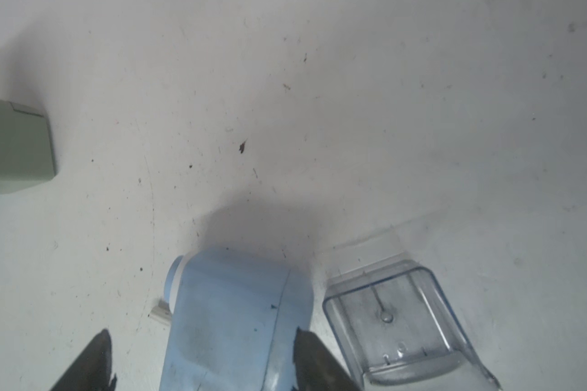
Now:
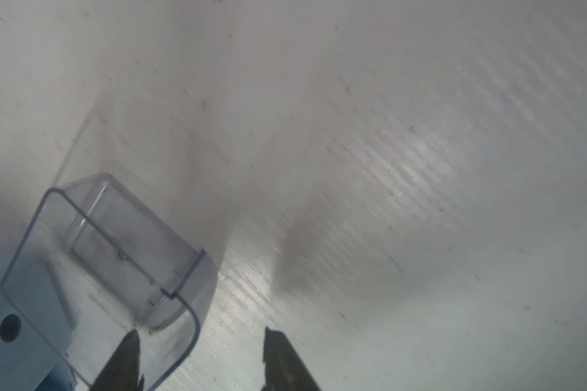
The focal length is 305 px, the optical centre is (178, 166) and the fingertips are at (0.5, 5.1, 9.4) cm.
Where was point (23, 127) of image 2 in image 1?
[353, 196]
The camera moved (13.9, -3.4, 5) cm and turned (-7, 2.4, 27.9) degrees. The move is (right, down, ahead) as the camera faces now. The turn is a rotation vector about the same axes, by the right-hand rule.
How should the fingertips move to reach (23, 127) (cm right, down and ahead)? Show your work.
Match in image 1: (353, 196)
Lens distortion: small
Without the rotation = (353, 196) rotated by (7, -2.4, -27.9) degrees = (324, 78)
Disparity in x = 324 − 23 = 301 px
Pixels from centre = 324 − 178 = 146 px
Depth = (focal length × move right − pixels from centre × move ahead) ÷ disparity = (305 × 13.9 − 146 × 5) ÷ 301 = (4239.5 − 730) ÷ 301 = 3509.5 ÷ 301 = 11.7 cm
Right of the camera = (x − centre x) × depth ÷ focal length = (23 − 178) × 11.7 ÷ 305 = -5.9 cm
Down from the camera = (y − centre y) × depth ÷ focal length = (127 − 166) × 11.7 ÷ 305 = -1.5 cm
From the fingertips = (right, down, depth) − fingertips = (-5.9, -1.5, 11.7) − (0.5, 5.1, 9.4) = (-6.4, -6.6, 2.3) cm
Would the fingertips close on that exact spot? no
